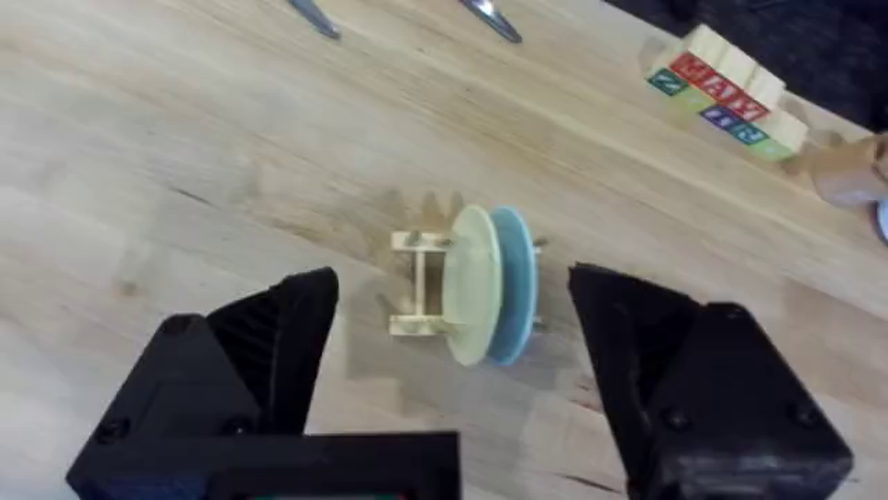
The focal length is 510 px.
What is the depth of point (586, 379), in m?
0.44
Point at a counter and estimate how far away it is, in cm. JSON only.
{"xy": [165, 139], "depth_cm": 40.5}
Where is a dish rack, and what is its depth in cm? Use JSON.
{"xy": [422, 289], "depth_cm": 41.7}
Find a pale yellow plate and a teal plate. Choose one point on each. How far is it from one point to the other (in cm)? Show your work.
Pale yellow plate: at (473, 284), depth ≈ 35.6 cm
Teal plate: at (512, 284), depth ≈ 34.2 cm
Offset across the image ≈ 2.6 cm
Depth offset = 35.6 - 34.2 = 1.4 cm
Straight-line distance = √(offset across the image² + depth offset²) = √(2.6² + 1.4²) = 3.0 cm
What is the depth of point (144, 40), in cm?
41.0
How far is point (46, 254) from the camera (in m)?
0.38
